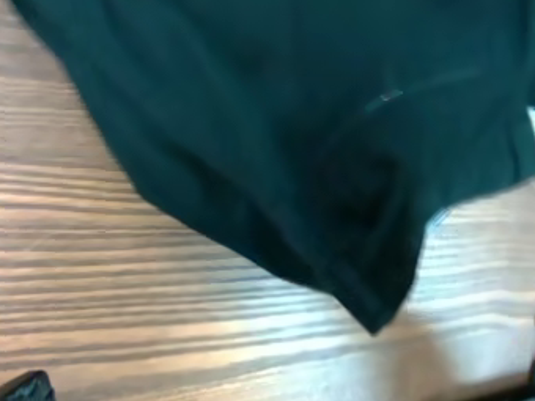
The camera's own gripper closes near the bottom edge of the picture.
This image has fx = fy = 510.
Q: How far does the hand need to go straight ahead to be even with the dark cloth at (312, 68)? (in m) Roughly is fine. Reply in plain English.
A: I'd say 0.22 m.
Q: How far is the dark cloth at (312, 68) from the tool's pointing line, up or down, in the wrist camera image? (in m) Roughly is fine. Reply in plain English.
A: I'd say 0.02 m up.
